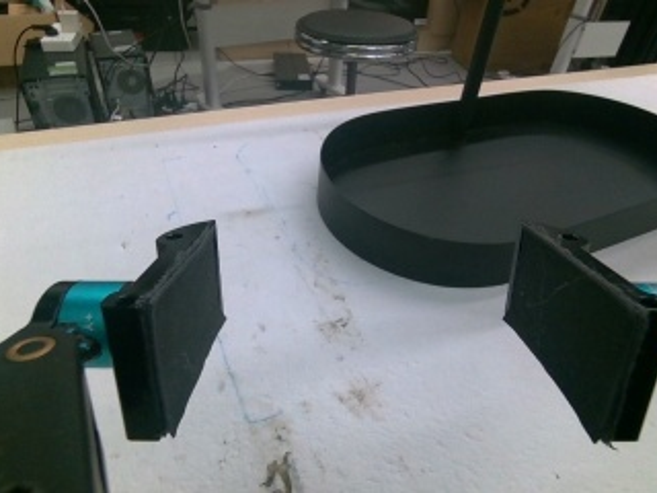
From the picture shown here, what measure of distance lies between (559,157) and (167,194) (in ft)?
0.982

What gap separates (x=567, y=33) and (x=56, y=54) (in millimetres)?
2000

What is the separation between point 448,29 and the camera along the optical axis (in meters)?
2.682

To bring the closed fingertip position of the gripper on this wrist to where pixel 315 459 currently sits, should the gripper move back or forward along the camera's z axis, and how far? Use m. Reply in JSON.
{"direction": "forward", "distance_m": 0.047}

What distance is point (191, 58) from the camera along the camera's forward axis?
7.299 ft

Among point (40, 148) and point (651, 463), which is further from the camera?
point (40, 148)

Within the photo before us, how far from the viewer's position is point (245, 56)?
236.4 cm

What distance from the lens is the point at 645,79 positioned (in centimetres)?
53.8

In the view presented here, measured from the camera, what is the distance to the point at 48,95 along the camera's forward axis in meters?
1.221

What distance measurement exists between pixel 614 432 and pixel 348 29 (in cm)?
116.1

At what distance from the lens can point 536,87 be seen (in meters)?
0.494

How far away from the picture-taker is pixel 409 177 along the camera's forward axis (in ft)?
1.040

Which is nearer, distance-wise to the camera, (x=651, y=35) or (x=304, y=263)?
(x=304, y=263)

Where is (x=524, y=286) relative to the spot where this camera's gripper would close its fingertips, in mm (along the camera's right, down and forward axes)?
(38, 2, -7)

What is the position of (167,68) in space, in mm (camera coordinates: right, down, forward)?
(-778, -858, 2140)

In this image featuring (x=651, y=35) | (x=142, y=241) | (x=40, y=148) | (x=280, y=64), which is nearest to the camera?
(x=142, y=241)

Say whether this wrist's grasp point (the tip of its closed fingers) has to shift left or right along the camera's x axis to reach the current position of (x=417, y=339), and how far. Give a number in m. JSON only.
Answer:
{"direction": "right", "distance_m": 0.032}

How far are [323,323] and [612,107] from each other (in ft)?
1.081

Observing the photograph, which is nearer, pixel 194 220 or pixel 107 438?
pixel 107 438

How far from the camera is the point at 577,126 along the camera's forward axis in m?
0.390

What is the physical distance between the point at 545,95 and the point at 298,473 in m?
0.365

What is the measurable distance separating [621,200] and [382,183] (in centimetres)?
16.7

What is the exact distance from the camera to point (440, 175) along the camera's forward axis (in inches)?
12.66

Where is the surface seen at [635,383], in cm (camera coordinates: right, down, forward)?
(4.9, 2.2, 7.1)

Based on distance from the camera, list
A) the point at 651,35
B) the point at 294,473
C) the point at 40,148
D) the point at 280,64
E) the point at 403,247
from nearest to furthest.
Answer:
1. the point at 294,473
2. the point at 403,247
3. the point at 40,148
4. the point at 651,35
5. the point at 280,64

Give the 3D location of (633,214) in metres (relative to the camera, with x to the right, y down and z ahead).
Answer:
(0.176, -0.018, 0.257)

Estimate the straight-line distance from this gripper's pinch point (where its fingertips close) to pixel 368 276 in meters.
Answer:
0.124
